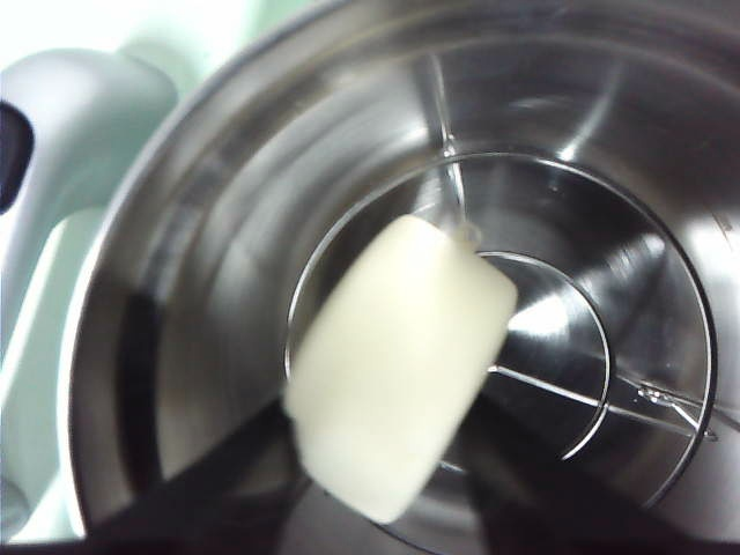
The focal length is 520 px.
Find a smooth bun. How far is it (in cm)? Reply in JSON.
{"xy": [399, 364], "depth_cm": 9.9}
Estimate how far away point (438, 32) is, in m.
0.089
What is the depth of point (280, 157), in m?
0.102
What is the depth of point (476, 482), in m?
0.107
